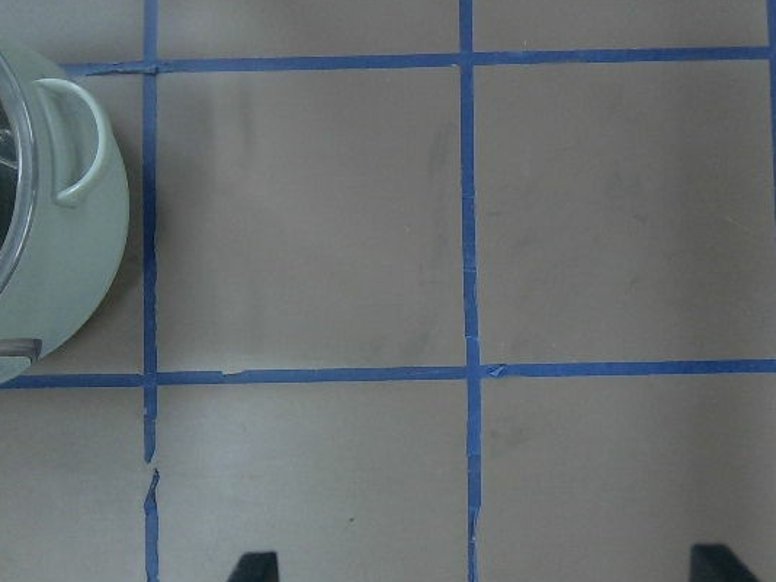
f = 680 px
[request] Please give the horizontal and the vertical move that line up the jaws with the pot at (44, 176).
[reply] left: 235 millimetres and up: 116 millimetres
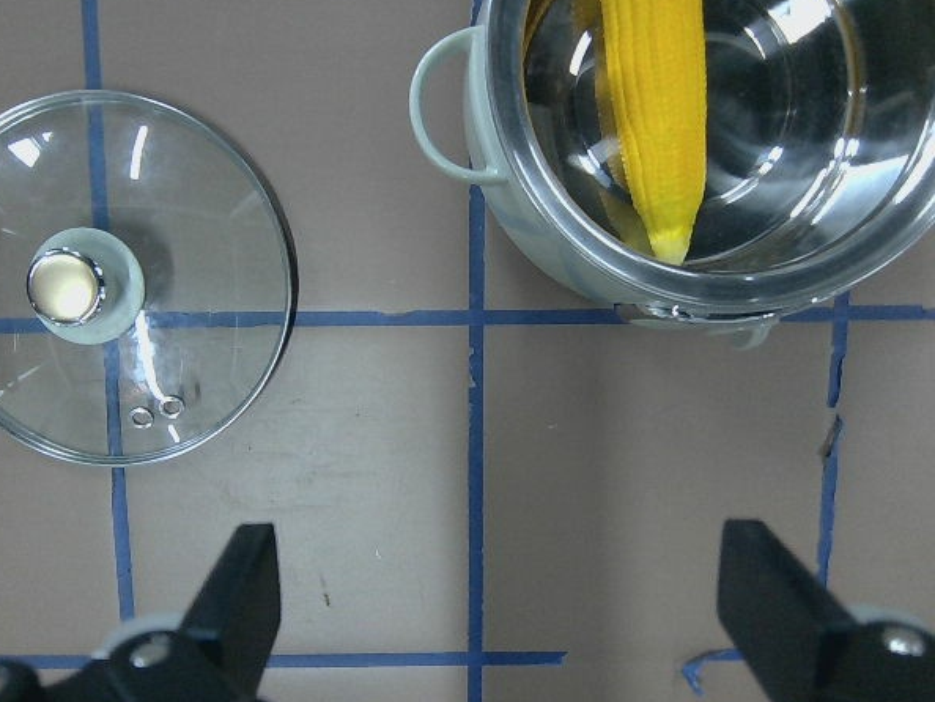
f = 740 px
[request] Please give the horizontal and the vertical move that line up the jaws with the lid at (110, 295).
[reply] left: 213 millimetres and up: 22 millimetres
